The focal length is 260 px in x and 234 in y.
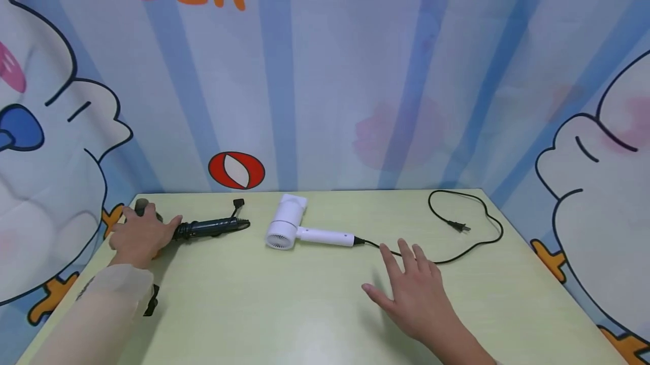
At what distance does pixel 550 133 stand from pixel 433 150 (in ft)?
0.80

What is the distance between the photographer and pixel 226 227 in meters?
0.61

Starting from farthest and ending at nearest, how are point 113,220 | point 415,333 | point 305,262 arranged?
point 113,220, point 305,262, point 415,333

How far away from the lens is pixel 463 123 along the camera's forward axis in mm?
636

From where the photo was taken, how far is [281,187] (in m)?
0.74

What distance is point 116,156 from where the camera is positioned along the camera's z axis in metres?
0.62

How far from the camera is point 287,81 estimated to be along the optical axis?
0.53 meters

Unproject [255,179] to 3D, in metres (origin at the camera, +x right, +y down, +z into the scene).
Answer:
(-0.191, -0.010, 0.709)

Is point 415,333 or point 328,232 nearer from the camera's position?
point 415,333

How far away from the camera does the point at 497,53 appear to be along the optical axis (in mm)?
538

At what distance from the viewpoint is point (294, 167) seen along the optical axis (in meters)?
0.70

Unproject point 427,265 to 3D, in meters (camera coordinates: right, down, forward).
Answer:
(0.171, 0.155, 0.445)

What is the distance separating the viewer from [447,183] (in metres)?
0.80

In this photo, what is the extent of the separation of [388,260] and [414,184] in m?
0.40

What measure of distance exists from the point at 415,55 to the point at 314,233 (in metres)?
0.45

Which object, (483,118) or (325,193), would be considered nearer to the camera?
(483,118)

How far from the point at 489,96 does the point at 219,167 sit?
669 mm

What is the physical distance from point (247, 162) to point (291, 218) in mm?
203

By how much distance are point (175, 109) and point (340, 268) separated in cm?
50.9

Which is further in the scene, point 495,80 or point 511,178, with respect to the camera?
point 511,178

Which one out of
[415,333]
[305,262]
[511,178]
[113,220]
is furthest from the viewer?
[511,178]

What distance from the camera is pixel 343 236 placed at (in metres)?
0.60

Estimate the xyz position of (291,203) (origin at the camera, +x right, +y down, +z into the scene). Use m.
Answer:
(-0.082, 0.054, 0.633)
